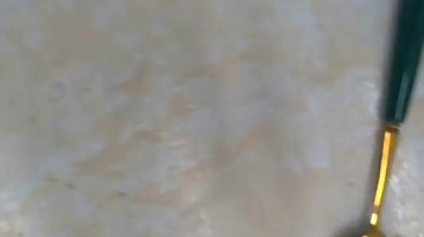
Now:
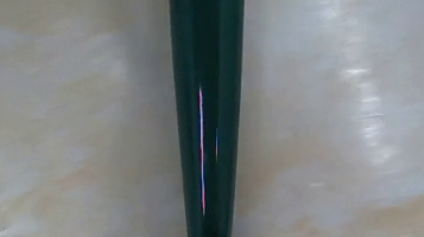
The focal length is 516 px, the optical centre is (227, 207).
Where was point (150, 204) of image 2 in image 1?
[275, 80]
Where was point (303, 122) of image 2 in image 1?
[363, 43]
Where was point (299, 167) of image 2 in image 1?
[358, 69]
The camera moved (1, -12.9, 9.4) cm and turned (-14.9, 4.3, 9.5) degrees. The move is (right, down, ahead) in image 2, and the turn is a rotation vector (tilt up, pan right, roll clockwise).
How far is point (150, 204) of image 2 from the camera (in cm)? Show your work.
Match in image 1: (275, 80)
Lens distortion: small
With the camera's turn undone = (275, 80) rotated by (14.9, -4.3, -9.5) degrees = (203, -78)
Parallax in y = -78 − 204 = -282 px
Pixels from centre = -78 − 207 = -285 px
Depth = (focal length × move down − pixels from centre × move ahead) / parallax = (516 × (-12.9) − (-285) × 9.4) / (-282) = (-6656.4 − (-2679)) / (-282) = -3977.4 / (-282) = 14.1 cm
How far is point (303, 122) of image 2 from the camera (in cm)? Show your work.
Match in image 1: (363, 43)
Lens distortion: small
With the camera's turn undone = (363, 43) rotated by (14.9, -4.3, -9.5) degrees = (294, -138)
Parallax in y = -138 − 122 = -260 px
Pixels from centre = -138 − 207 = -345 px
Depth = (focal length × move down − pixels from centre × move ahead) / parallax = (516 × (-12.9) − (-345) × 9.4) / (-260) = (-6656.4 − (-3243)) / (-260) = -3413.4 / (-260) = 13.1 cm
